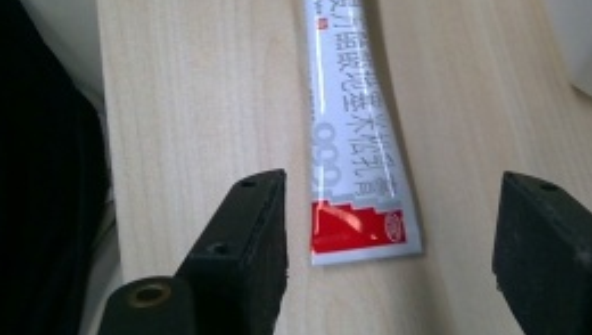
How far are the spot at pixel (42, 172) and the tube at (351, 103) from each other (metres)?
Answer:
0.186 metres.
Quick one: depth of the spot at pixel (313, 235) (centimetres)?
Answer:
15.5 centimetres.
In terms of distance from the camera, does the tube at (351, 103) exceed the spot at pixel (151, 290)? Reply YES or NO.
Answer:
YES.
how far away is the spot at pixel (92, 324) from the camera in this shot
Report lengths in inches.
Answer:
10.4 inches.
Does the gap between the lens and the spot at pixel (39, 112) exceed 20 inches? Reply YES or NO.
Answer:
NO.
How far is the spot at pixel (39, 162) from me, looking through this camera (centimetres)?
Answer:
26.6 centimetres.
